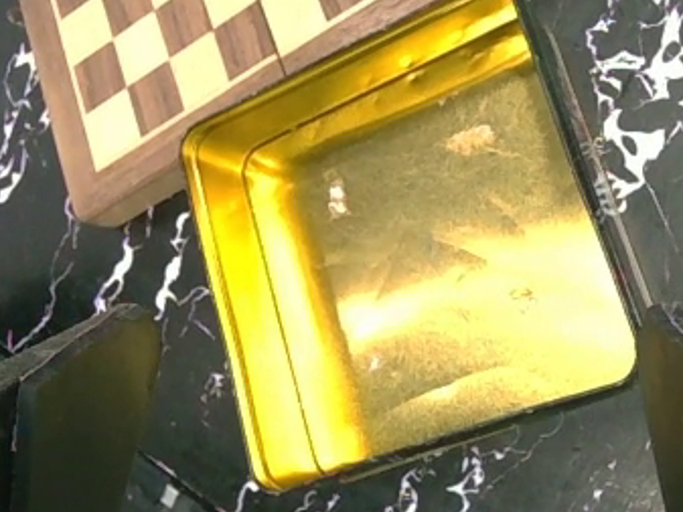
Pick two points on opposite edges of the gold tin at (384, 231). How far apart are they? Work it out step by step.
Actual span ≈ 17.5 cm
Opposite edges: (325, 62), (456, 438)
Span in the image = √((456 - 325)² + (438 - 62)²) = 398 px
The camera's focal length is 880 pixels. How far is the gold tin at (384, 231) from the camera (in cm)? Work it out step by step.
Distance = focal length × actual span / span in the image = 880 × 17.5 / 398 = 38.7 cm
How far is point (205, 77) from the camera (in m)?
0.436
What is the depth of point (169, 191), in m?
0.462
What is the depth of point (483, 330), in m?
0.385
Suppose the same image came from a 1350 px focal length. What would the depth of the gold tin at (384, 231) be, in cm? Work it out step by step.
Distance = focal length × actual span / span in the image = 1350 × 17.5 / 398 = 59.4 cm
